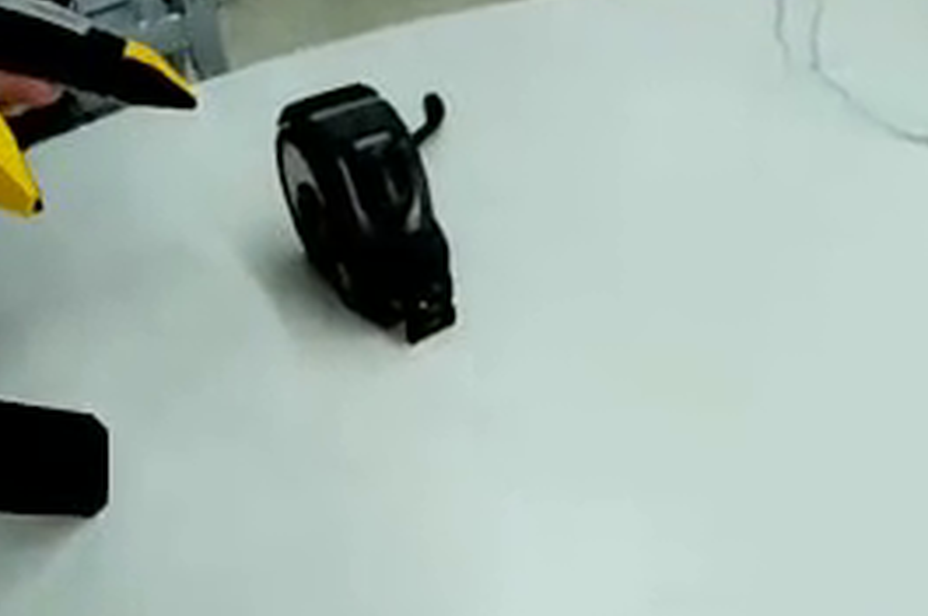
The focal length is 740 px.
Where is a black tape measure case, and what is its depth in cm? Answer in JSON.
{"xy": [351, 176], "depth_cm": 28.3}
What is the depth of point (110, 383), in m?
0.29
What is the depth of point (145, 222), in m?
0.40
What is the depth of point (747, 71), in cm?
51.6
